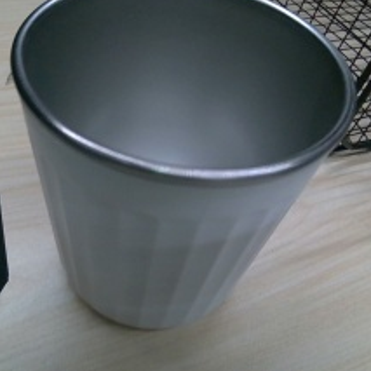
(1) What's the depth to the upright silver metal cup at x=180, y=154? No need to be exact. Write numbers in words.
Solution: sixteen centimetres
(2) Less than 26 centimetres between the lens and point x=214, y=344?
Solution: yes
(3) Answer this for the image: point x=342, y=114 closer to the camera than point x=321, y=263?
Solution: yes
(4) How far from the camera would you say point x=354, y=42 is? No need to be exact. Write numbers in words.
Solution: thirty-three centimetres
(5) how far away is point x=323, y=328 from the camera in this shot
No need to be exact. Write numbers in words.
Solution: sixteen centimetres
(6) Guess how far point x=201, y=79 is from the lens. No need to be exact. Write numbers in words.
Solution: fourteen centimetres
(7) Distance of point x=20, y=290 from camera < 30 centimetres?
Solution: yes
